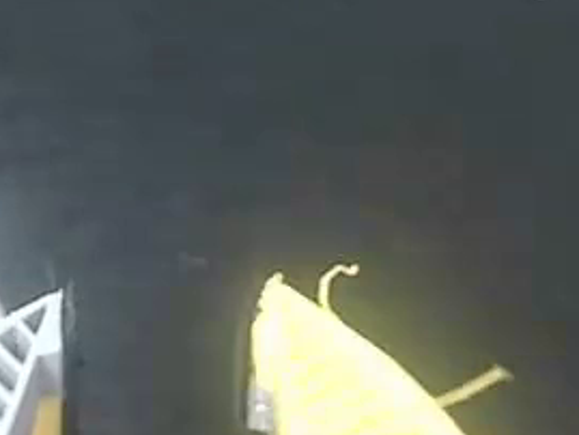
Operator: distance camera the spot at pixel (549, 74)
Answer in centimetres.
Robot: Maybe 25.0 centimetres.
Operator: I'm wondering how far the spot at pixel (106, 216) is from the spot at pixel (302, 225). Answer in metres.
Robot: Best guess: 0.042 metres.
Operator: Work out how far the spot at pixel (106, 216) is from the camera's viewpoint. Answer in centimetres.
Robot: It's roughly 19.8 centimetres from the lens.
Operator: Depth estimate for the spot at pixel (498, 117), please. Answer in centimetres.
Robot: I'd estimate 24.0 centimetres.
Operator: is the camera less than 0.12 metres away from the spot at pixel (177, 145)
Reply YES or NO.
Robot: NO.
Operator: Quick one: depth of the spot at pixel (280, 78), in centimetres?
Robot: Roughly 22.6 centimetres from the viewpoint.
